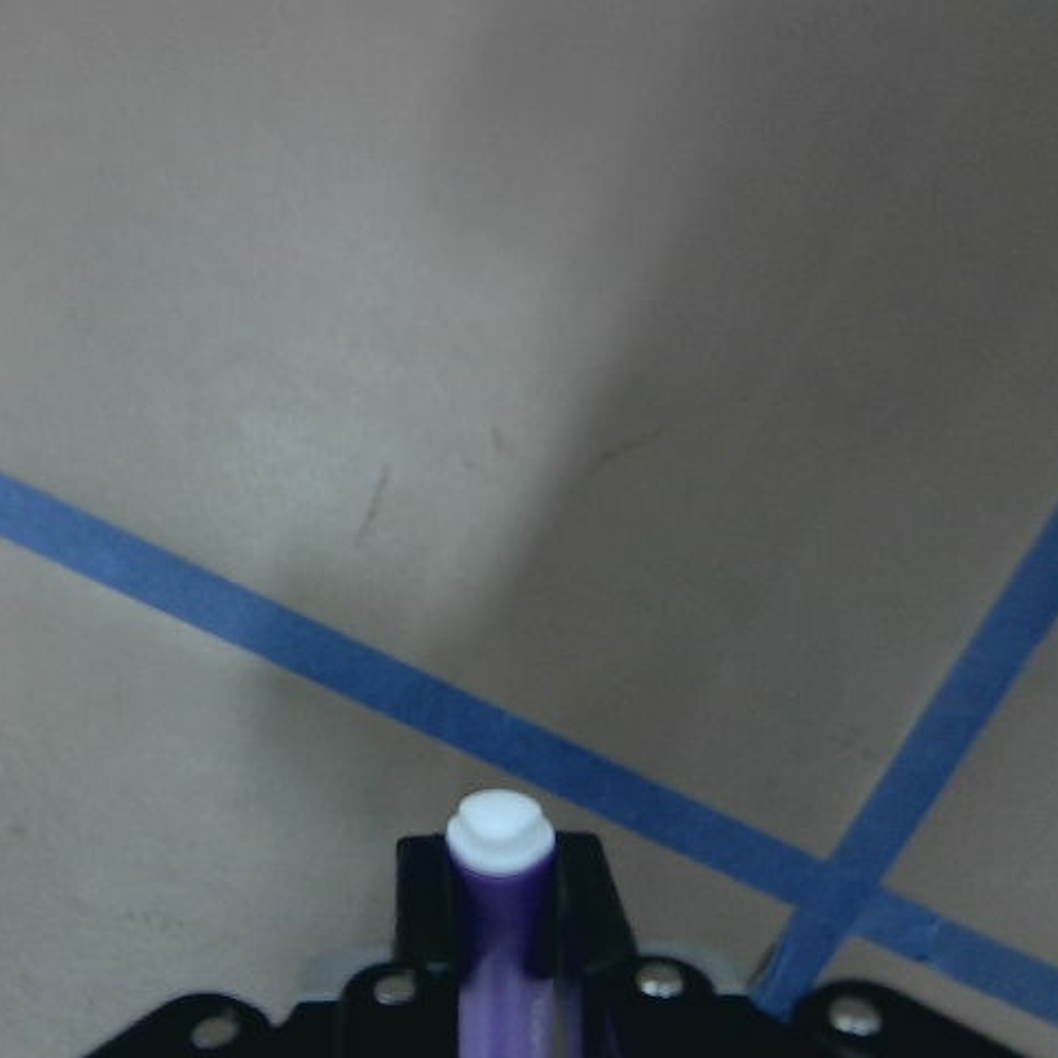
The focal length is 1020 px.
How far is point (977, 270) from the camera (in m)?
0.149
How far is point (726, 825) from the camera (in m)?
0.174
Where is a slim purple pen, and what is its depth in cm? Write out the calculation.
Position in the image: (497, 832)
Edge pixels: (461, 923), (545, 923)
Size in the image = 545 - 461 = 84 px
Real size: about 1.1 cm
Depth = focal length * real size / size in the image = 1020 * 1.1 / 84 = 13.4 cm
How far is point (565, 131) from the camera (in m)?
0.147
